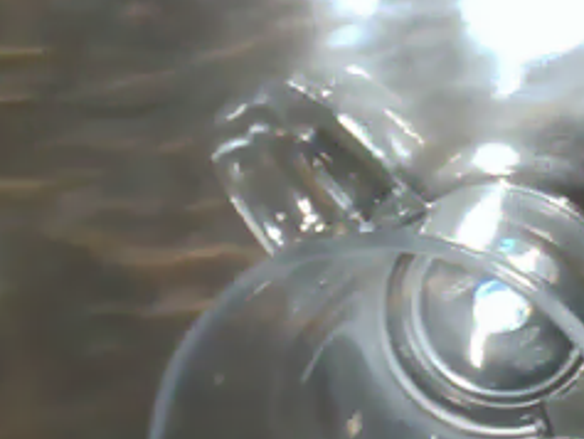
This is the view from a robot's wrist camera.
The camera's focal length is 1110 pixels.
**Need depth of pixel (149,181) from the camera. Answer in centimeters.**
40.1

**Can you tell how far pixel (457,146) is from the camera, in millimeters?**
368

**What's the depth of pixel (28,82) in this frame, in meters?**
0.405

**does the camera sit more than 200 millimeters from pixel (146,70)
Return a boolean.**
true

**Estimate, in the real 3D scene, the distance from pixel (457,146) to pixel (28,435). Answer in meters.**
0.194

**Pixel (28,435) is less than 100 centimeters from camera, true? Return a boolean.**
true

